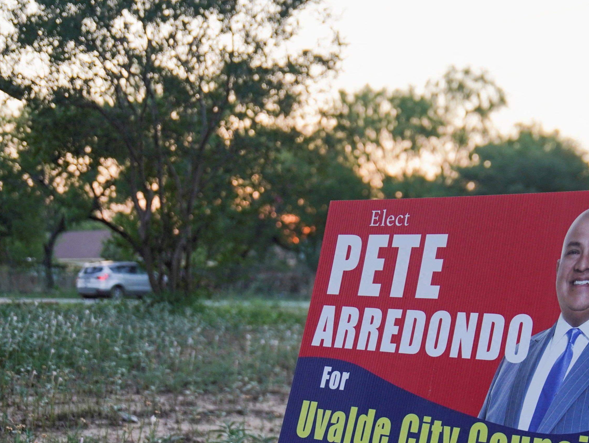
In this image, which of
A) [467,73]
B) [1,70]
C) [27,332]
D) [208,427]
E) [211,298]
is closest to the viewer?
[208,427]

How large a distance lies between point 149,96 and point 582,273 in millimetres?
11779

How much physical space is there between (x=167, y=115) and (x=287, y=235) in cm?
2361

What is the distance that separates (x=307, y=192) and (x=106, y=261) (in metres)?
8.22

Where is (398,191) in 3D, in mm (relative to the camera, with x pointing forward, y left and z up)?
(45031, -5448, 1533)

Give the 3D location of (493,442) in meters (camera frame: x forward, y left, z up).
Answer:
(2.84, -0.67, -0.75)

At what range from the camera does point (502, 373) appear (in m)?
2.95

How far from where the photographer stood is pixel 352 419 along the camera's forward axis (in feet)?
10.2

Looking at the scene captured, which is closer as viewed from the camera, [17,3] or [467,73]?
[17,3]

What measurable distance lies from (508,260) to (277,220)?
33028 mm

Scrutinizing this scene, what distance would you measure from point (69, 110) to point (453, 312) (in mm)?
11366

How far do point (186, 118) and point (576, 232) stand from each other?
40.3 ft

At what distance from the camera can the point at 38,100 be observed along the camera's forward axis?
41.4 ft

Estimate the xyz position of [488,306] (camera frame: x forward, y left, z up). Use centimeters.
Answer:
(308, -70, -31)

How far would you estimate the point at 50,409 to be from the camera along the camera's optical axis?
18.5 feet

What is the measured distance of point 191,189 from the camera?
15.1m

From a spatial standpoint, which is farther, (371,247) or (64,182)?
(64,182)

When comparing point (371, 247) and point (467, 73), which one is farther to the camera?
point (467, 73)

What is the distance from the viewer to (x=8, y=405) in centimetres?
562

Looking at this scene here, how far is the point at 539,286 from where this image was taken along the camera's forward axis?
3.01 metres

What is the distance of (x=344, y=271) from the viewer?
3437 mm

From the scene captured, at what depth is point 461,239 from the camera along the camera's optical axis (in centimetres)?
325

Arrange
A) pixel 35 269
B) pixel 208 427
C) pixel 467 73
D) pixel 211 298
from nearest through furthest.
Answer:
pixel 208 427
pixel 211 298
pixel 35 269
pixel 467 73
